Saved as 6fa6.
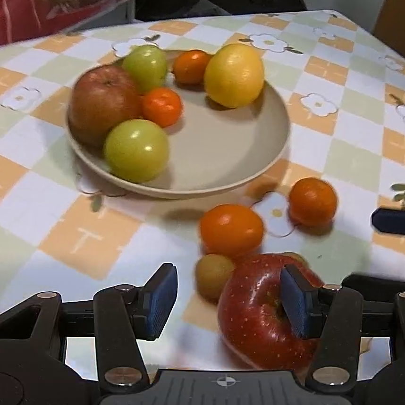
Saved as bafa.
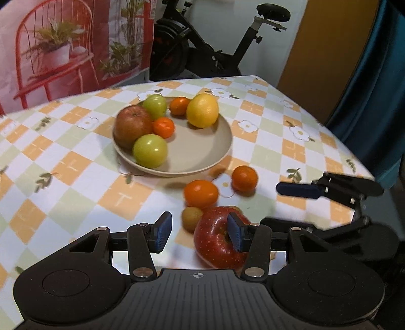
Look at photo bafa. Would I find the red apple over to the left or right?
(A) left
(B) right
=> (A) left
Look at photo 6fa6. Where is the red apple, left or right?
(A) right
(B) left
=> (B) left
